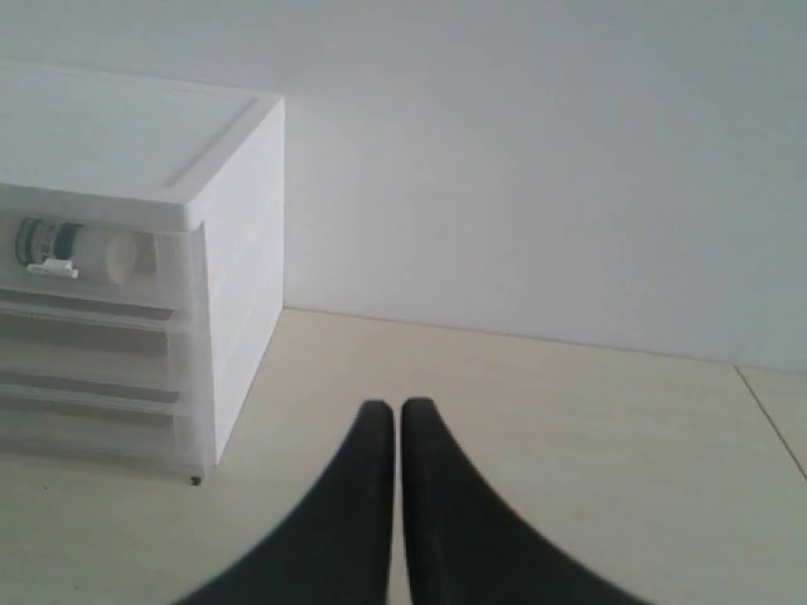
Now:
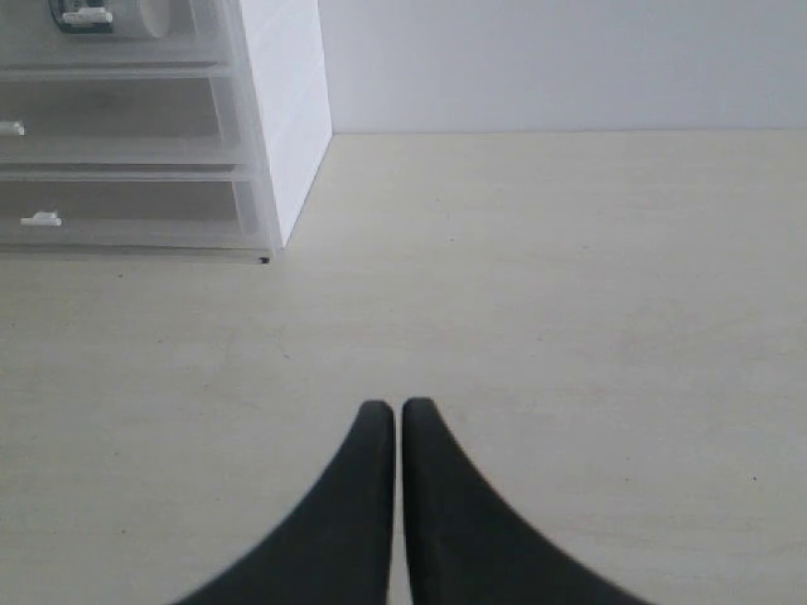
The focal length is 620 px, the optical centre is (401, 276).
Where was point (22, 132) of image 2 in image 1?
out of view
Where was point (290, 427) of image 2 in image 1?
out of view
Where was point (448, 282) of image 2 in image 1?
hidden
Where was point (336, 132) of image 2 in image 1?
[286, 307]
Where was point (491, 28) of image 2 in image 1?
[443, 242]
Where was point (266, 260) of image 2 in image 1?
[198, 480]
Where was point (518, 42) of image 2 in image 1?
[467, 256]
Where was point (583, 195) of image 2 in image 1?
[513, 422]
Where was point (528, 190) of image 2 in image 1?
[463, 408]
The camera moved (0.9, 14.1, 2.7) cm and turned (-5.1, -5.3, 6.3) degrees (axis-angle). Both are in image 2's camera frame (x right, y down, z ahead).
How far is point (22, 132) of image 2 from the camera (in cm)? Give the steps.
Same point in image 1: out of view, so can't triangulate
Depth ≈ 44.1 cm
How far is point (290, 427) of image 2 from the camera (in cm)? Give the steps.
Same point in image 1: out of view, so can't triangulate
Depth ≈ 35.1 cm
